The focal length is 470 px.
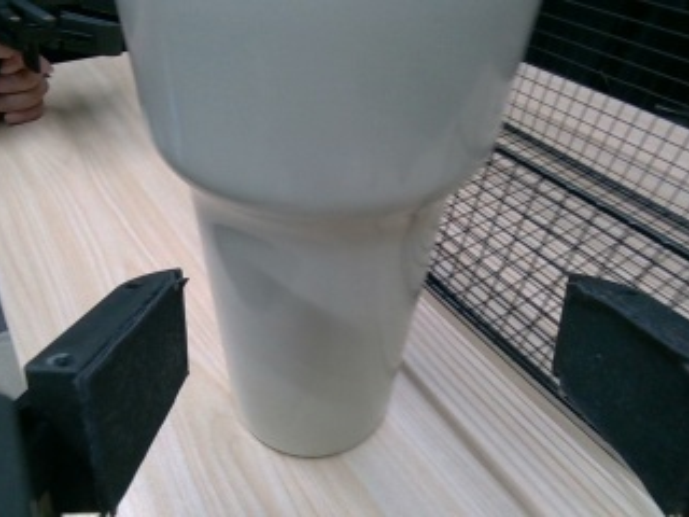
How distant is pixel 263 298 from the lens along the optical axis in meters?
0.138

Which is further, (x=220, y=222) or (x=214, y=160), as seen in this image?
(x=220, y=222)

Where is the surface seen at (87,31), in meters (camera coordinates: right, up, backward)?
(-0.187, 0.165, -0.329)

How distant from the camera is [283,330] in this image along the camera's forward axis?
0.479 ft

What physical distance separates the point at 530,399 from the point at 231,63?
0.215 metres

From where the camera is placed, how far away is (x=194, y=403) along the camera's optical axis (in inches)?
8.58

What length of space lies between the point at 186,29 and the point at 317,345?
98 millimetres

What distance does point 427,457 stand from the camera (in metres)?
0.209

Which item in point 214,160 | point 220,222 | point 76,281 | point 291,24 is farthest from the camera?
point 76,281

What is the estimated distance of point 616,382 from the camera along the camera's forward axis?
0.260 feet

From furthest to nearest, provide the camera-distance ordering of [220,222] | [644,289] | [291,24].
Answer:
[644,289]
[220,222]
[291,24]

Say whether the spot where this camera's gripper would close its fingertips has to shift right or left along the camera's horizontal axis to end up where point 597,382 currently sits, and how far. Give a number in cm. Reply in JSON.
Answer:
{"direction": "right", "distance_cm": 4.1}

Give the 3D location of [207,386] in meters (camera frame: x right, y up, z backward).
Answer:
(-0.067, -0.063, -0.226)

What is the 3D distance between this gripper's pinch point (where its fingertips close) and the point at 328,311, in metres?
0.029

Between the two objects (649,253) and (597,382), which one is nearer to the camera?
(597,382)

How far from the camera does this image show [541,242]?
325mm

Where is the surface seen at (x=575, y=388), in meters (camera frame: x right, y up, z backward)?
(0.044, -0.025, -0.090)

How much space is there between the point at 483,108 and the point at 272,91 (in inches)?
1.83

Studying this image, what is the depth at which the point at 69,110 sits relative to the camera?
16.59 inches

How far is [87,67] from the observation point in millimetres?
494

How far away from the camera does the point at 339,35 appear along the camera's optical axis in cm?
8.1

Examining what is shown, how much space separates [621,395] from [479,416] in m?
0.158

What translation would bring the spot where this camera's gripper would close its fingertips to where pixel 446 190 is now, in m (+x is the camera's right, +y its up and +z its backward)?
(0.020, 0.023, 0.000)

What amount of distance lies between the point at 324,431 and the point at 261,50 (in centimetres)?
15.1

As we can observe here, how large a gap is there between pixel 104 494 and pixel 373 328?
0.098m

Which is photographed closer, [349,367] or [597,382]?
[597,382]

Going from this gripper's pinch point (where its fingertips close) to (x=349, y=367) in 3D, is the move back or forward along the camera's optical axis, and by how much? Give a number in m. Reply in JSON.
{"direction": "forward", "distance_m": 0.049}
